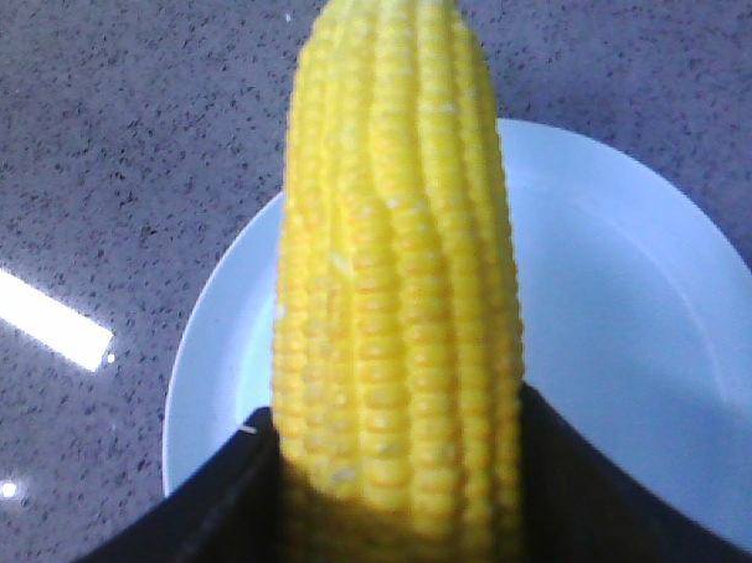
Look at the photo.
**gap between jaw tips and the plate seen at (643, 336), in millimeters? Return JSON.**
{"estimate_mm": 100}

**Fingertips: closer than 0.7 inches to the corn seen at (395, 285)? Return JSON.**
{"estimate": false}

